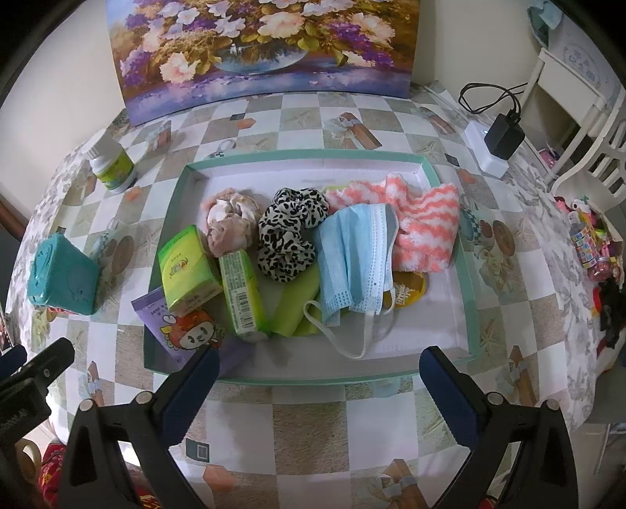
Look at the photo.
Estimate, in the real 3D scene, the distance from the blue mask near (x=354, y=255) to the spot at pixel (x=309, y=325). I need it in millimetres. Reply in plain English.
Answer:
Roughly 67 millimeters.
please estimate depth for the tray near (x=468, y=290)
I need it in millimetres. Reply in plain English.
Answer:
Approximately 192 millimeters.
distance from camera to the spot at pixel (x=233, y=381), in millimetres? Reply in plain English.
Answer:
Its depth is about 160 millimeters.
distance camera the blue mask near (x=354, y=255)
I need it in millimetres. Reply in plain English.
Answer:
The depth is 181 millimeters.
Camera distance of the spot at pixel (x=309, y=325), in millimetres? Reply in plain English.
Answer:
The depth is 194 millimeters.
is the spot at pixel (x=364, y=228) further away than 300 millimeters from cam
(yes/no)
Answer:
No.
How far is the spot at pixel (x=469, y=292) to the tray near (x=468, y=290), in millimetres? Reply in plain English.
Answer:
Just about 2 millimeters.
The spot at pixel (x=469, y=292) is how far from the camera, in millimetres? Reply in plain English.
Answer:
Maybe 190 millimeters.
